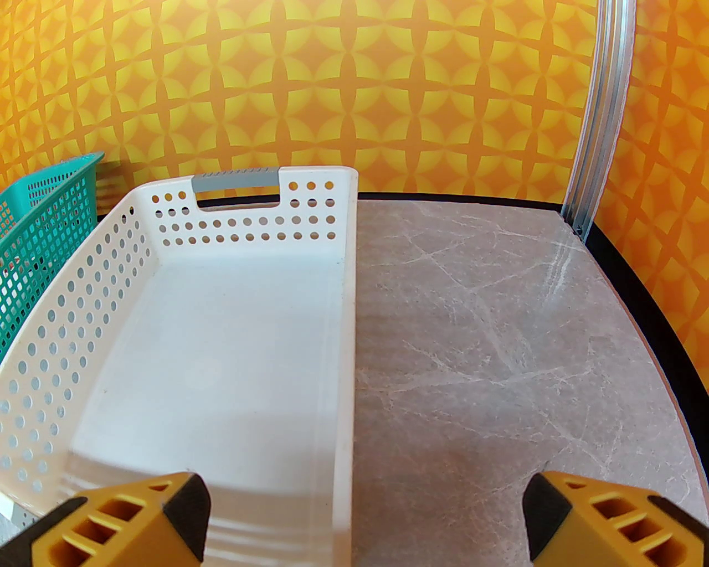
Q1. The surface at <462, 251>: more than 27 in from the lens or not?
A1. no

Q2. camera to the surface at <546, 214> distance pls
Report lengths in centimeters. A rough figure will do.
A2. Depth: 41 cm.

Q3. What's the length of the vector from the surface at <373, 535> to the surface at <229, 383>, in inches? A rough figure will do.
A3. Around 5 in, point to point.

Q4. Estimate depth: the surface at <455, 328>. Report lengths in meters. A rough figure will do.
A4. Depth: 0.27 m.

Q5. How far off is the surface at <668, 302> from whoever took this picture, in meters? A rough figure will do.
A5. Looks like 0.28 m.

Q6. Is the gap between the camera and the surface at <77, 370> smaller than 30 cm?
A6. yes

